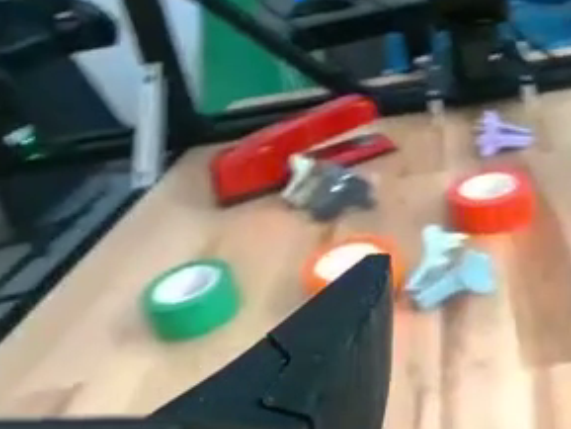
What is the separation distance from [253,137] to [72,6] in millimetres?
392

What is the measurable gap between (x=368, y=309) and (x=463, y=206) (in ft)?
1.294

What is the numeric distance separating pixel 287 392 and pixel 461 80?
70.0cm

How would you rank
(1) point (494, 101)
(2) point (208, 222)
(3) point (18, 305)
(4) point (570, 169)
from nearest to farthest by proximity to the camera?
(4) point (570, 169), (3) point (18, 305), (2) point (208, 222), (1) point (494, 101)

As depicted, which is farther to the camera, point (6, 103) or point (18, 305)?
point (6, 103)

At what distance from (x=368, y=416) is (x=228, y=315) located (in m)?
0.374

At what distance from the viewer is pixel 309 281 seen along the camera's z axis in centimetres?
42.4

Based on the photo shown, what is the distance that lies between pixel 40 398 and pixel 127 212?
0.274m

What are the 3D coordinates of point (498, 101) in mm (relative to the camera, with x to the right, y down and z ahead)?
(246, -130, 702)

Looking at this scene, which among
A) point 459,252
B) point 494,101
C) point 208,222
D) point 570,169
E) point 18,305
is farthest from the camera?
point 494,101

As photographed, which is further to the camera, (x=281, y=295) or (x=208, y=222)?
(x=208, y=222)

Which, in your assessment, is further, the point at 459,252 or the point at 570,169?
the point at 570,169

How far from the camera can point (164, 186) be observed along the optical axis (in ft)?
2.403

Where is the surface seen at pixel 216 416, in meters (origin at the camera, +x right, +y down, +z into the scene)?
(-0.006, 0.018, 0.061)

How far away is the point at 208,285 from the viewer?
17.88 inches

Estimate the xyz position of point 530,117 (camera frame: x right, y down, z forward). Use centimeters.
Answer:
(25.8, -10.2, 63.5)

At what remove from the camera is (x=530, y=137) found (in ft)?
1.878

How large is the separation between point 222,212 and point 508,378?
0.358 metres

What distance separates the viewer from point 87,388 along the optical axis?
43.3cm

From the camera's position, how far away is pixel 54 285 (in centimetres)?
57.6

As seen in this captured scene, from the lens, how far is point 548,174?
20.10 inches

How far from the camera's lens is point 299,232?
54.2 cm

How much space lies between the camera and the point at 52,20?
2.875ft
